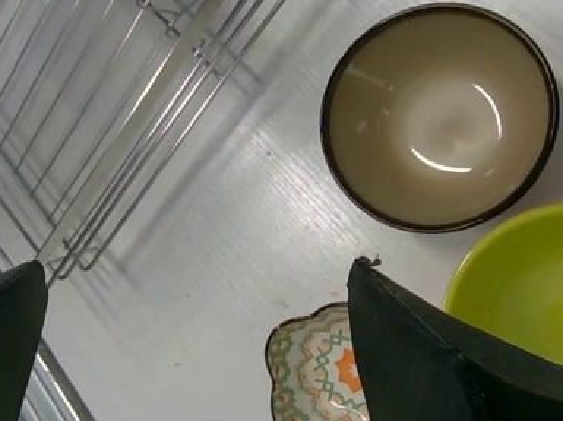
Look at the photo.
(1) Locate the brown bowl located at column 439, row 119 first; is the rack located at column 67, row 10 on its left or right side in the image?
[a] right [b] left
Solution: b
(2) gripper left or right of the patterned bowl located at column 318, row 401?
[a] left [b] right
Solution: a
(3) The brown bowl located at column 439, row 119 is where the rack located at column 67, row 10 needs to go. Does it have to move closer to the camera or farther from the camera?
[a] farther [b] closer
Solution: b
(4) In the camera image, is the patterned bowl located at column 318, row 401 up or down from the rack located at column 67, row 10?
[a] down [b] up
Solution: a
